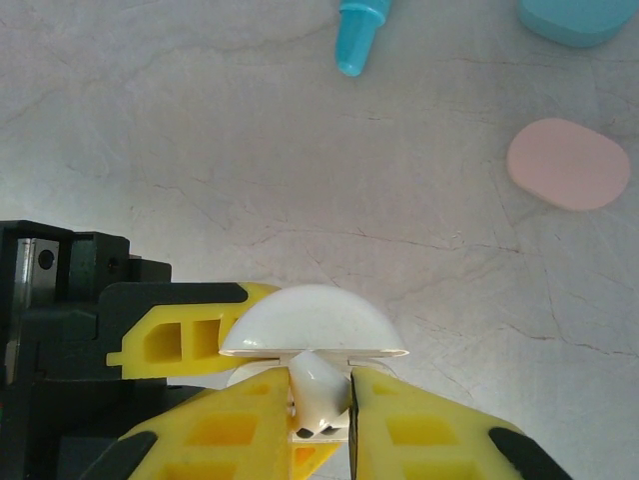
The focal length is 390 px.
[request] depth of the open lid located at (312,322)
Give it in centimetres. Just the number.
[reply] 9.4
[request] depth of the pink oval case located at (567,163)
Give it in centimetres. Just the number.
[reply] 20.8
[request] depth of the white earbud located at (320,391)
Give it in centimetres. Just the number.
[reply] 8.5
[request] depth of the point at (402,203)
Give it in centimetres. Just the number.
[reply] 26.4
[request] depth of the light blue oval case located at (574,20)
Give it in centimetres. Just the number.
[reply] 20.6
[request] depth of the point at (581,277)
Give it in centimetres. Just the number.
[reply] 22.7
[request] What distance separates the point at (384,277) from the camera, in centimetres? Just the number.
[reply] 26.9
